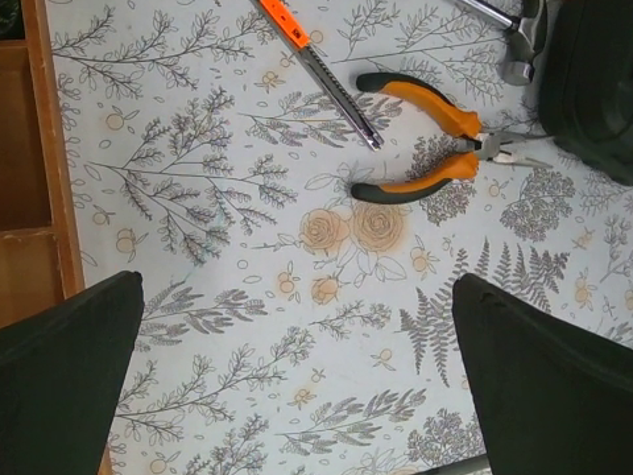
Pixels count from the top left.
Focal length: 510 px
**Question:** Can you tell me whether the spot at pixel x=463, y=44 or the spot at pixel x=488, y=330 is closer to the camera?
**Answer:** spot at pixel x=488, y=330

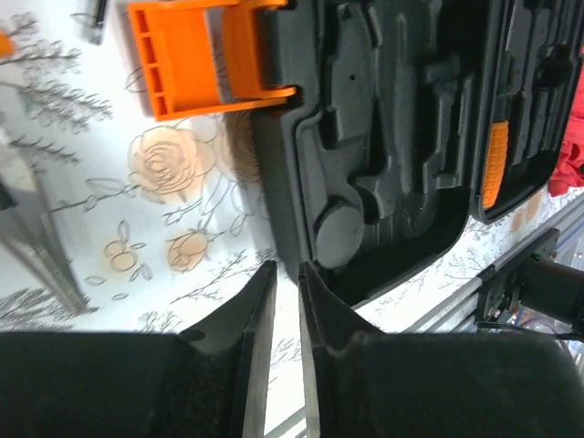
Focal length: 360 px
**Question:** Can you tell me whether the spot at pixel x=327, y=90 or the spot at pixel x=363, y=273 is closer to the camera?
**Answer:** spot at pixel x=327, y=90

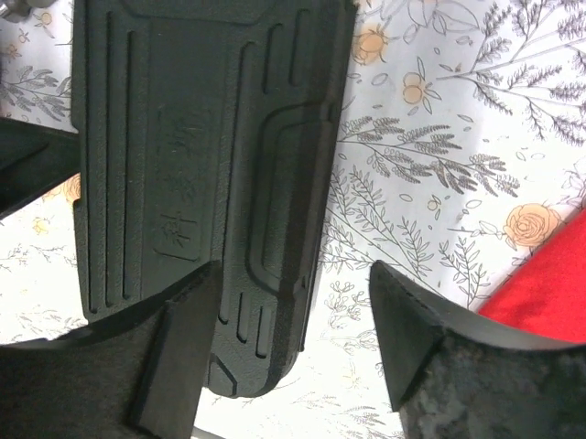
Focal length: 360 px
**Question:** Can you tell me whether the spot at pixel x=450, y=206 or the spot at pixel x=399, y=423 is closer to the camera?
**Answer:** spot at pixel x=399, y=423

